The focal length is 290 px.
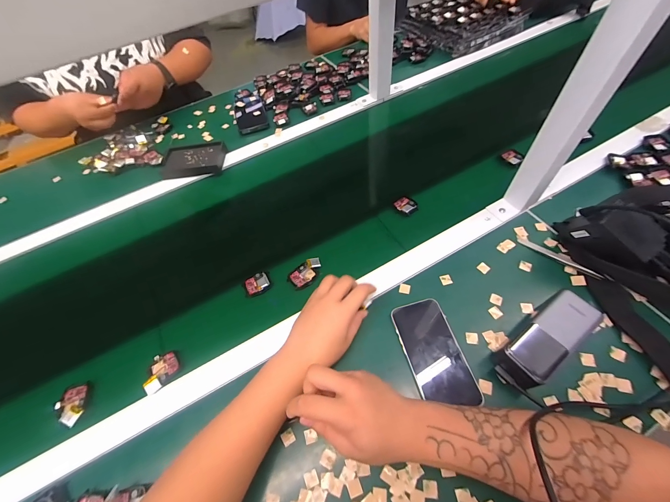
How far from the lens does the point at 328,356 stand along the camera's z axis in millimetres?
348

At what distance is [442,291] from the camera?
44.2cm

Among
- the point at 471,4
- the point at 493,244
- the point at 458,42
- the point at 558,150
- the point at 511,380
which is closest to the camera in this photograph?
the point at 511,380

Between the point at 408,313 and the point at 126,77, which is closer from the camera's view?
the point at 408,313

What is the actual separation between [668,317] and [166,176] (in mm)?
889

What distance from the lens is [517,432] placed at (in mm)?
286

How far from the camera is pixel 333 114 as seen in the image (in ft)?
2.38

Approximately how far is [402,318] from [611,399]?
0.861ft

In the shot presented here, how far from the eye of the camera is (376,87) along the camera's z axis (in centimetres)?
72.0

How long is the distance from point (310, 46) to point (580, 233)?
3.768 feet

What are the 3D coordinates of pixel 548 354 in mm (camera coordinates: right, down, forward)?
(253, 123, 343)

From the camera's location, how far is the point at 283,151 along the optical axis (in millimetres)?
695

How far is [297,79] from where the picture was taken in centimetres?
78.9

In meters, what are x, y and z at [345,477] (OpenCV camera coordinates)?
(0.012, 0.262, 0.333)

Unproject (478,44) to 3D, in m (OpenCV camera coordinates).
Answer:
(0.419, -0.605, 0.845)

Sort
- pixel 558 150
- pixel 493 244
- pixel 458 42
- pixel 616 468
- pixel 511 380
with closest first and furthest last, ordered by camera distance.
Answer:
pixel 616 468
pixel 511 380
pixel 558 150
pixel 493 244
pixel 458 42

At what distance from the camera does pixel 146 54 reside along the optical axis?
78.1 centimetres

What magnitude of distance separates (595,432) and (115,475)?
54.3 centimetres

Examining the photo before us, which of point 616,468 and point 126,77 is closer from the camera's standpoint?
point 616,468

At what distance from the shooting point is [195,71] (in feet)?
2.83

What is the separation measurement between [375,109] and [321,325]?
26.51 inches

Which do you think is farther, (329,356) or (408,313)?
(408,313)

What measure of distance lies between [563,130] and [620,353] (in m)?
0.30
